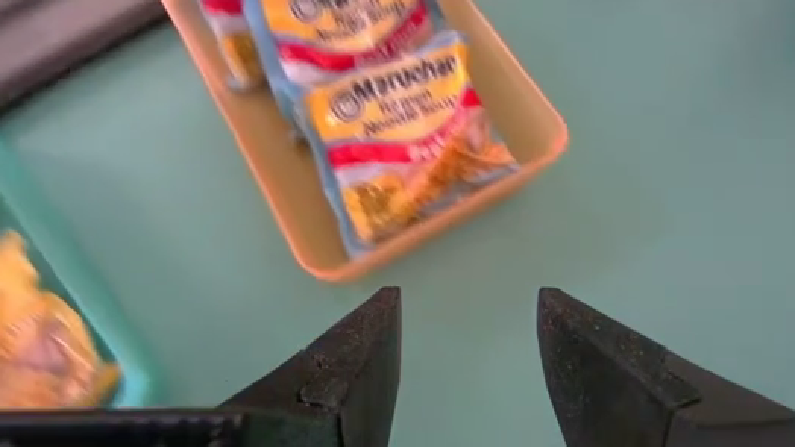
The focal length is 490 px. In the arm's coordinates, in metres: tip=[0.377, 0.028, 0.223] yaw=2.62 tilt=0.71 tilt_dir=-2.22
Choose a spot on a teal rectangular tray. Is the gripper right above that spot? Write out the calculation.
Teal rectangular tray: pixel (55, 255)
Where the gripper would land: (405, 373)
Gap right in the image ≈ -0.220 m
Gap up in the image ≈ 0.068 m
Image right, in the arm's axes = (cos(yaw), sin(yaw)) = (cos(2.62), sin(2.62)) = (-0.867, 0.498)
Image up, in the arm's axes = (-sin(yaw), cos(yaw)) = (-0.498, -0.867)
Move = gap right · image right + gap up · image up = -0.220 · (-0.867, 0.498) + 0.068 · (-0.498, -0.867) = (0.157, -0.169) m
Goal = tip + move = (0.377, 0.028) + (0.157, -0.169) = (0.534, -0.141) m
Distance to move = √(0.157² + (-0.169)²) = 0.231 m
Lined up (within 0.02 m)? 0.231 ≥ 0.02, so no
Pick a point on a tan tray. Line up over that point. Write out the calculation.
Tan tray: pixel (528, 120)
Where the gripper would land: (405, 373)
Gap right in the image ≈ 0.079 m
Gap up in the image ≈ 0.162 m
Image right, in the arm's axes = (cos(yaw), sin(yaw)) = (cos(2.62), sin(2.62)) = (-0.867, 0.498)
Image up, in the arm's axes = (-sin(yaw), cos(yaw)) = (-0.498, -0.867)
Move = gap right · image right + gap up · image up = 0.079 · (-0.867, 0.498) + 0.162 · (-0.498, -0.867) = (-0.149, -0.101) m
Goal = tip + move = (0.377, 0.028) + (-0.149, -0.101) = (0.228, -0.073) m
Distance to move = √((-0.149)² + (-0.101)²) = 0.180 m
Already lined up (within 0.02 m)? 0.180 ≥ 0.02, so no
